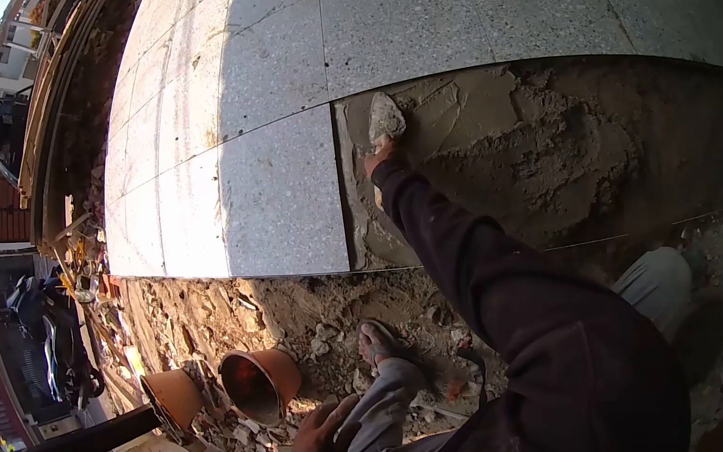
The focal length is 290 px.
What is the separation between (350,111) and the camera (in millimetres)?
639

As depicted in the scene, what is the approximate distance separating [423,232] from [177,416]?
49.05 inches

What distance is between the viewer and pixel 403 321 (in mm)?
700

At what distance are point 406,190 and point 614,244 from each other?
0.512 metres

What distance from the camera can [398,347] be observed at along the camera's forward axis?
685mm

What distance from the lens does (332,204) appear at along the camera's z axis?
656 millimetres

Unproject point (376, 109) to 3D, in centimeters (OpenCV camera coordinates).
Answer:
(3.3, -25.5, 60.7)

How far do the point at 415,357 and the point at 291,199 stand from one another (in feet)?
1.656

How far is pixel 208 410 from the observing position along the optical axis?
1.036m

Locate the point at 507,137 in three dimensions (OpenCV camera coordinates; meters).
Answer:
(0.292, -0.175, 0.512)

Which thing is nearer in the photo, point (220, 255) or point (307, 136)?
point (307, 136)

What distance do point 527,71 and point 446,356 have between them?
718 millimetres

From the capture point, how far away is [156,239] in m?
0.961

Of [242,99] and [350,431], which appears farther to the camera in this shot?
[242,99]

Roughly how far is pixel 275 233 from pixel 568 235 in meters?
0.678

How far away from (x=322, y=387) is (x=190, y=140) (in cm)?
91.5

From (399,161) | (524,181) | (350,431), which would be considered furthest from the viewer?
(524,181)

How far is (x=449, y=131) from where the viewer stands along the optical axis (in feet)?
1.831

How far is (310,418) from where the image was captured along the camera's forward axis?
31.5 centimetres

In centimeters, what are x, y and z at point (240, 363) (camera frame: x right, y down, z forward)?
(-38.7, 44.4, 80.5)

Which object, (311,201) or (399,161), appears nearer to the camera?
(399,161)

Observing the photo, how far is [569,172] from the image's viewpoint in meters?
0.473

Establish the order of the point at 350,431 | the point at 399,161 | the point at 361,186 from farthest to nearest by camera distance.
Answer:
1. the point at 361,186
2. the point at 399,161
3. the point at 350,431
